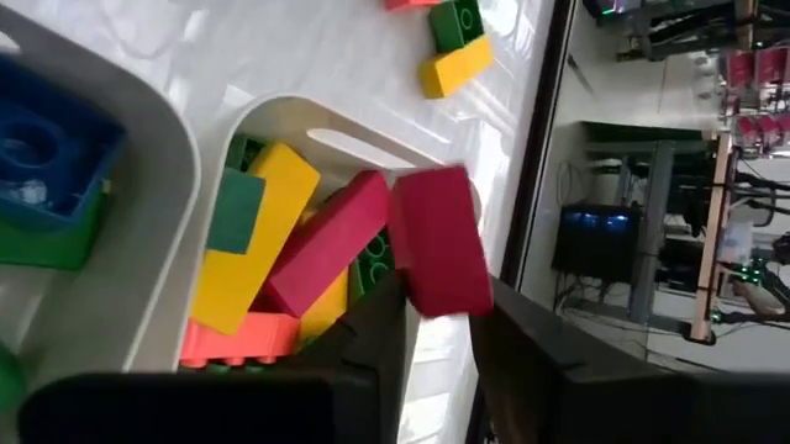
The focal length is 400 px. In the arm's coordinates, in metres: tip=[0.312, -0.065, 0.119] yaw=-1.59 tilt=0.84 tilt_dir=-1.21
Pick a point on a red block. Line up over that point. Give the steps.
Red block: pixel (441, 242)
Where the gripper would land: (282, 256)
Offset right in the picture ~ -0.019 m, ignoring height (the point only appears right of the landing spot because of the viewpoint)
Offset up in the picture ~ 0.017 m
Picture right, in the arm's axes = (cos(yaw), sin(yaw)) = (cos(-1.59), sin(-1.59)) = (-0.019, -1.000)
Picture up, in the arm's axes = (-sin(yaw), cos(yaw)) = (1.000, -0.019)
Move = offset right * picture right + offset up * picture up = -0.019 * (-0.019, -1.000) + 0.017 * (1.000, -0.019) = (0.017, 0.019) m
Goal = tip + move = (0.312, -0.065) + (0.017, 0.019) = (0.329, -0.046) m
Length of the move = sqrt(0.017**2 + 0.019**2) = 0.025 m
Lined up before the move (within 0.02 m)? 0.025 >= 0.02, so no
